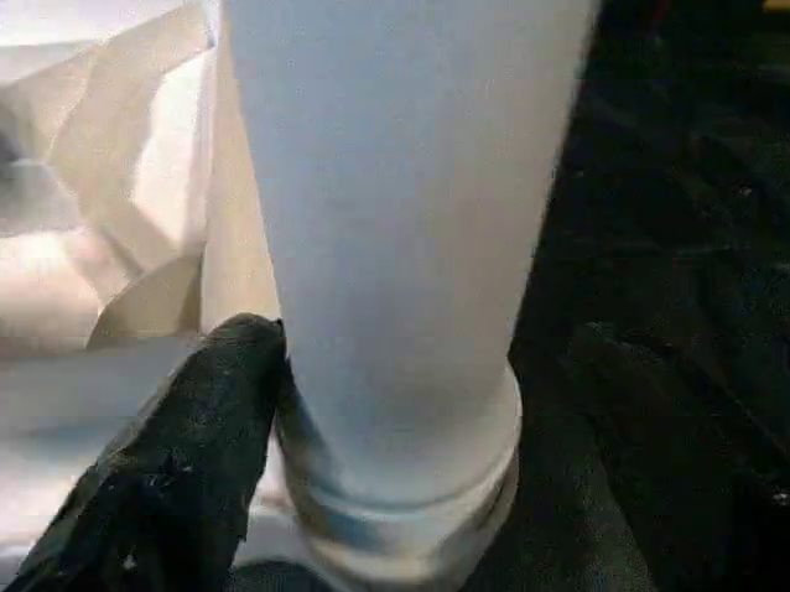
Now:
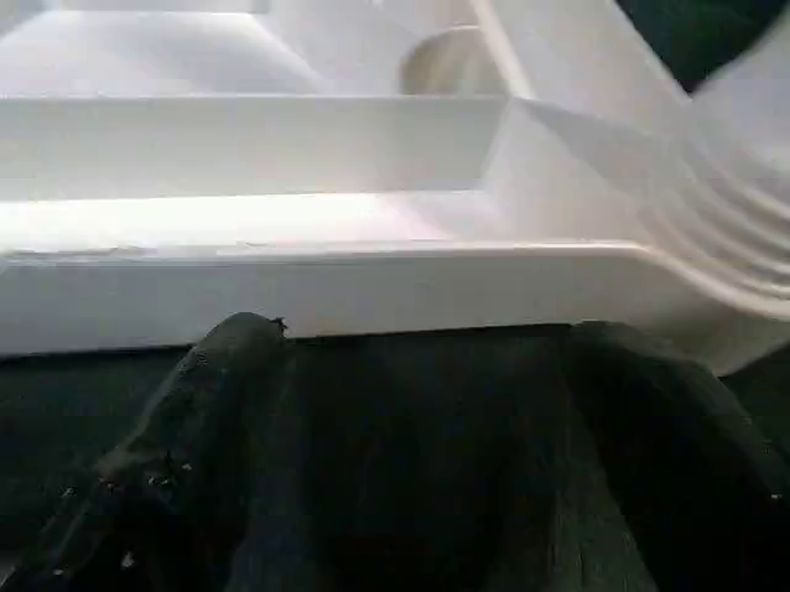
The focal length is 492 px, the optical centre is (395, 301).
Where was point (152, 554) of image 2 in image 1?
on the gripper
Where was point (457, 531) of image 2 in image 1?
out of view
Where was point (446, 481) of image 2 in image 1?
out of view
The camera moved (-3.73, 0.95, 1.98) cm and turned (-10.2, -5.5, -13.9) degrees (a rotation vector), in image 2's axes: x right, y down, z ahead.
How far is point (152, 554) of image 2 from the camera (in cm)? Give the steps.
In image 1: it moves with the camera, so can't triangulate
Depth by eye ≈ 5.8 cm
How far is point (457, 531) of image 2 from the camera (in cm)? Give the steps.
In image 1: out of view, so can't triangulate
Depth by eye ≈ 14.6 cm
